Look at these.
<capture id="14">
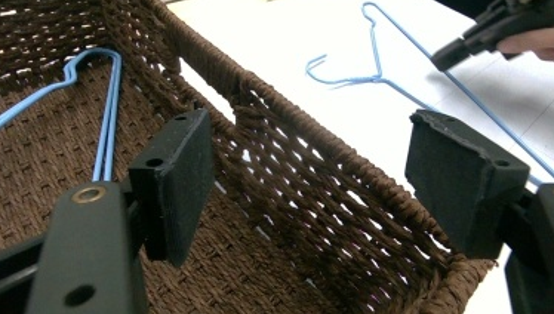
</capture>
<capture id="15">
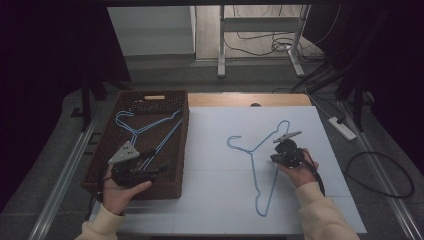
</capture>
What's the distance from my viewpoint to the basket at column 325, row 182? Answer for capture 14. 0.167 m.
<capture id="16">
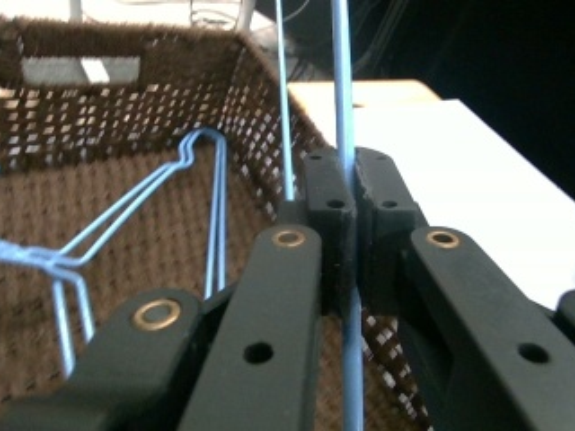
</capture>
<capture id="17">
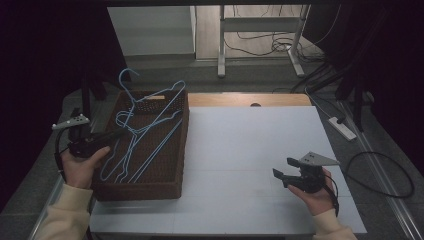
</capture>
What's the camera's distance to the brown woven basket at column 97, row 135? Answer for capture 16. 0.358 m.
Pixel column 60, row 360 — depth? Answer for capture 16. 0.245 m.
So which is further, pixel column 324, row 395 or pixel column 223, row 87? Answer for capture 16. Pixel column 223, row 87.
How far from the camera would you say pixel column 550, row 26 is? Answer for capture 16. 1.099 m.
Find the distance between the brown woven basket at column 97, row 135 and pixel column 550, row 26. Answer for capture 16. 1.307 m.
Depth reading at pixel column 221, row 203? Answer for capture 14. 0.253 m.
